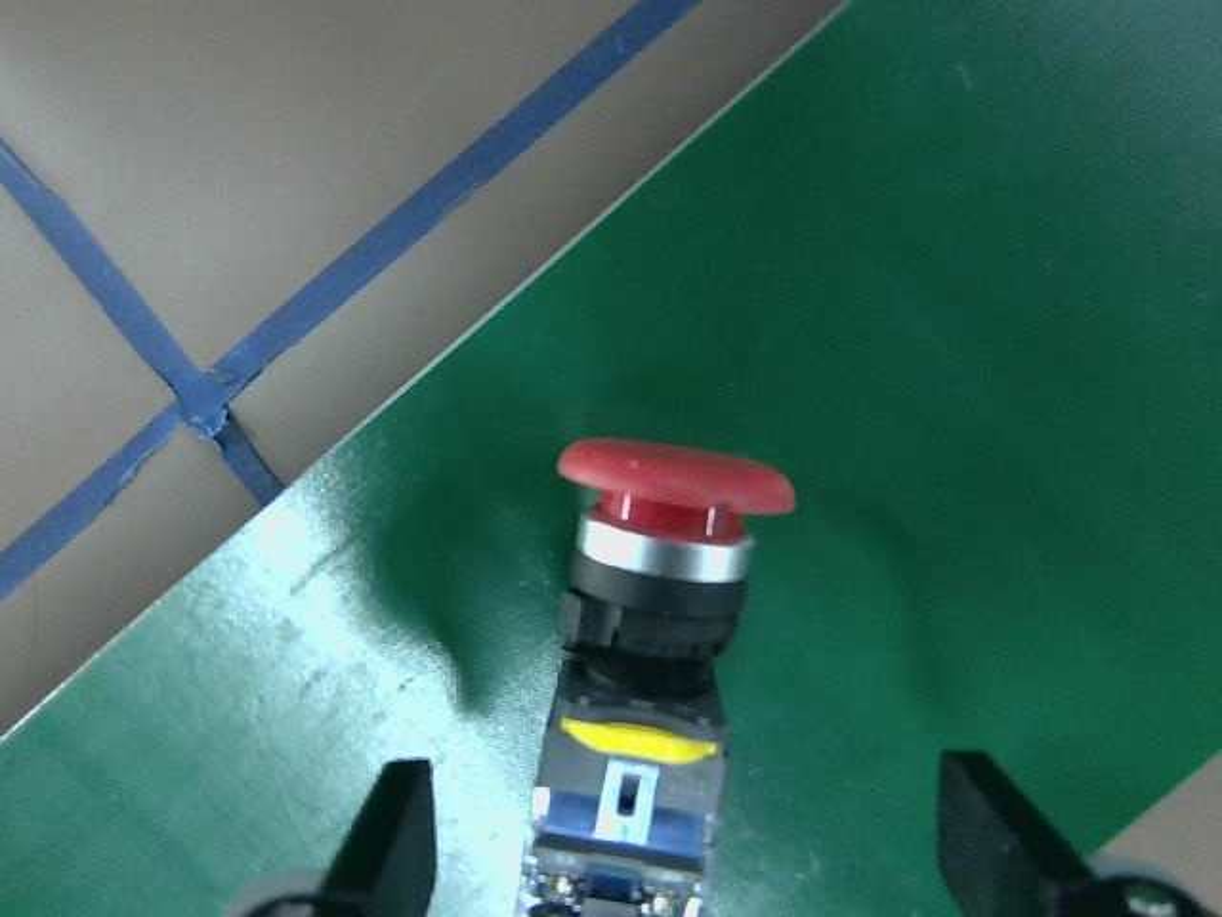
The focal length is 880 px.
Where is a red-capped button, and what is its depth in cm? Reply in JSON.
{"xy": [669, 491], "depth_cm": 14.1}
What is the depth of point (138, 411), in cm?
23.3
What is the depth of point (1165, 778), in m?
0.160
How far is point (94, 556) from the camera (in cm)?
23.6
